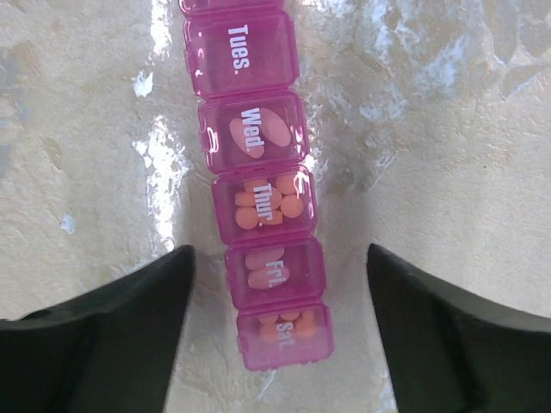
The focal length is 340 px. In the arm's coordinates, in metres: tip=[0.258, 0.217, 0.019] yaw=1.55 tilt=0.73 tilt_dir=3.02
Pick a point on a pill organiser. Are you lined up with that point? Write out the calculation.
Pill organiser: at (255, 129)
Where the gripper would land if lowered straight down: (279, 252)
Gap right in the image ~ -0.010 m
Gap up in the image ~ 0.052 m
Image right, in the arm's axes = (cos(yaw), sin(yaw)) = (cos(1.55), sin(1.55)) = (0.021, 1.000)
Image up, in the arm's axes = (-sin(yaw), cos(yaw)) = (-1.000, 0.021)
Move = gap right * image right + gap up * image up = -0.010 * (0.021, 1.000) + 0.052 * (-1.000, 0.021) = (-0.052, -0.009) m
Target = tip + move = (0.258, 0.217) + (-0.052, -0.009) = (0.206, 0.208) m
Distance to move = sqrt((-0.052)**2 + (-0.009)**2) = 0.053 m
Lined up (within 0.02 m)? 0.053 >= 0.02, so no
